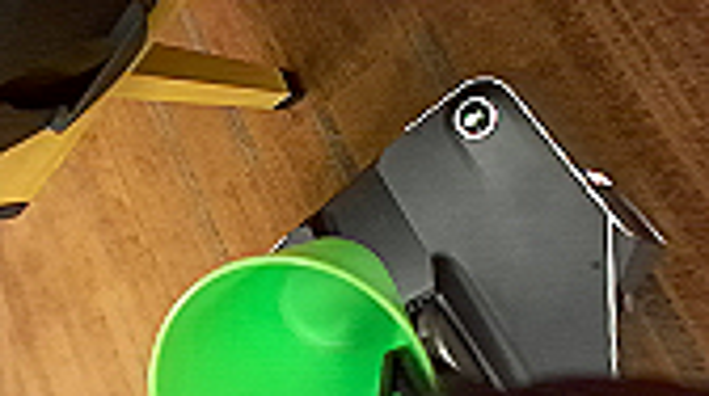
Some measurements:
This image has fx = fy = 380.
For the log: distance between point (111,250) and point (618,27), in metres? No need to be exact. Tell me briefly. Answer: Going straight from point (111,250) to point (618,27) covers 1.98 m.
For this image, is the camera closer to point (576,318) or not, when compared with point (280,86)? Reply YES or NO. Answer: YES
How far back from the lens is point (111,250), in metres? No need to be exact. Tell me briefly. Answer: The z-distance from the camera to point (111,250) is 1.75 m.
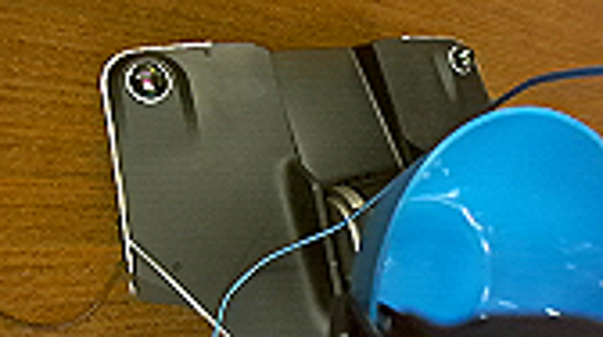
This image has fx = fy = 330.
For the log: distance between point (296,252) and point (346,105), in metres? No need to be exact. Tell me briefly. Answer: Going straight from point (296,252) to point (346,105) covers 0.26 m.
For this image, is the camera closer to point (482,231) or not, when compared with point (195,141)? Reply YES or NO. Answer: YES
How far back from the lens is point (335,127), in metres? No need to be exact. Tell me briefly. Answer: The z-distance from the camera to point (335,127) is 0.53 m.
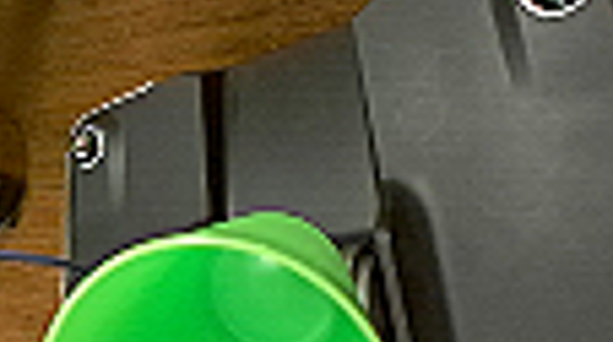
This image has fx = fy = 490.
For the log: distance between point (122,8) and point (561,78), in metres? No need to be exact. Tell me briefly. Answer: Going straight from point (122,8) to point (561,78) covers 0.76 m.
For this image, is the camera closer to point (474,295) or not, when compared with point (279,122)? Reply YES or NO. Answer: YES
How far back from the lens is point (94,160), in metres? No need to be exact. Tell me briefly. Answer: The z-distance from the camera to point (94,160) is 0.61 m.
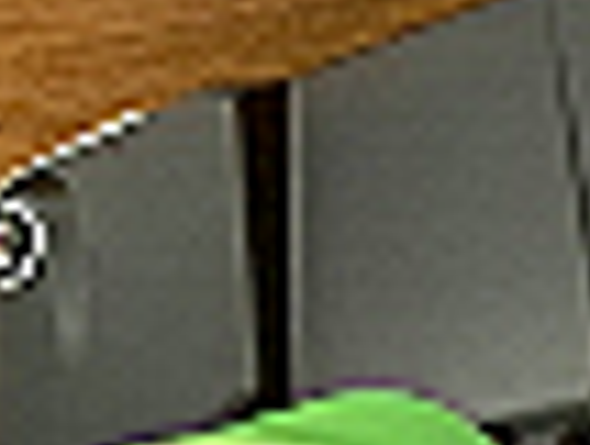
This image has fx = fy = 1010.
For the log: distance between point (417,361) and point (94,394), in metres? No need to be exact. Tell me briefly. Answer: Going straight from point (417,361) to point (94,394) covers 0.20 m.
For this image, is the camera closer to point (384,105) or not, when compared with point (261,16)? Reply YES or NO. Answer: YES
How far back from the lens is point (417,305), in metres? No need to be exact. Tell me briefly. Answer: The z-distance from the camera to point (417,305) is 0.53 m.
